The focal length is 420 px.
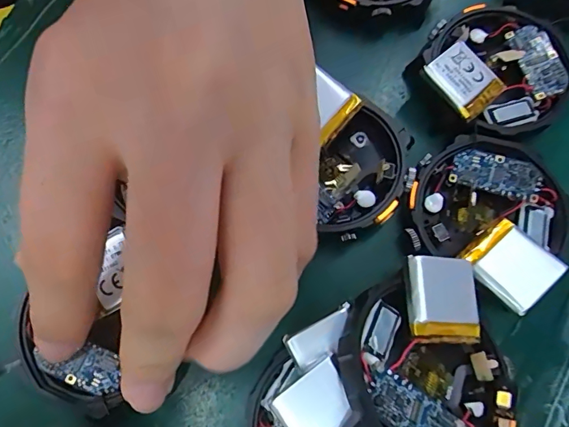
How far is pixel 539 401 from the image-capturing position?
0.124 m

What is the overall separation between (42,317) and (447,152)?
128 mm

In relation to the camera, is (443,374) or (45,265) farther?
(443,374)

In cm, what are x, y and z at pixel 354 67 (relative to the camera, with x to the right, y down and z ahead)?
(2.7, -5.6, 15.9)

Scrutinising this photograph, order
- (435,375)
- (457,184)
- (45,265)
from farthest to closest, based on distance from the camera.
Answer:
(457,184) > (435,375) > (45,265)

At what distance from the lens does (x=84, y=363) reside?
123mm

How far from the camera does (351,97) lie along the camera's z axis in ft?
0.442

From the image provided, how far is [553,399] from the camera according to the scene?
124mm

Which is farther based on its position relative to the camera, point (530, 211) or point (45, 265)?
point (530, 211)

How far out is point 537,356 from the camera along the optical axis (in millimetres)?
126

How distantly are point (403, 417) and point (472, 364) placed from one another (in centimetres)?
2.9

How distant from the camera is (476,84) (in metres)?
0.138

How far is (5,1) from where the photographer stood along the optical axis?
15.8 cm

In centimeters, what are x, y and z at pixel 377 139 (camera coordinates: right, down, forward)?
(3.1, -2.5, 13.9)

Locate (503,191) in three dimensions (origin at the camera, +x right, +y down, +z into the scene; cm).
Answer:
(7.1, -0.7, 13.7)

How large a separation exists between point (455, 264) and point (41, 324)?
11.3 cm

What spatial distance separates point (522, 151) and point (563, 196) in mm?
18

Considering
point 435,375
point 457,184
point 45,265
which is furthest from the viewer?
point 457,184

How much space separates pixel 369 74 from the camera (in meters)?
0.157

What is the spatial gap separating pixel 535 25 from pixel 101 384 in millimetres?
185

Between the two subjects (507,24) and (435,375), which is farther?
(507,24)

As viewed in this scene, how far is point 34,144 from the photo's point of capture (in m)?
0.085
